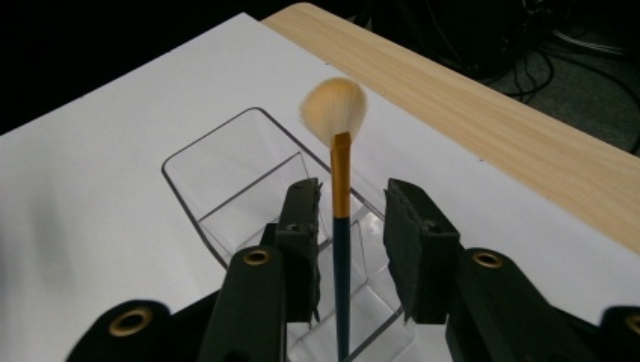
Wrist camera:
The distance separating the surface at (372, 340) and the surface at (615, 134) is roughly 132 cm.
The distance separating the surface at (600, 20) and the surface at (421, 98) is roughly 154 cm.
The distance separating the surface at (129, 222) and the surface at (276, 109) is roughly 17 cm.
